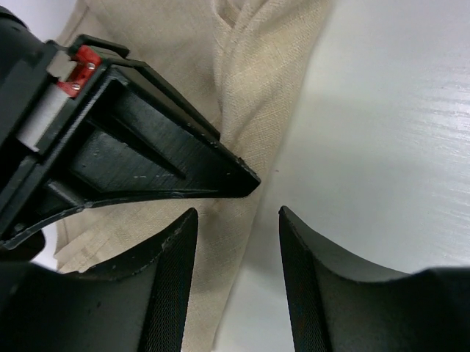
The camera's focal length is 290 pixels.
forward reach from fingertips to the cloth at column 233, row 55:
4.7 centimeters
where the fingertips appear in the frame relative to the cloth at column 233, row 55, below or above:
below
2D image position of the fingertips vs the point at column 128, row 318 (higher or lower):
higher
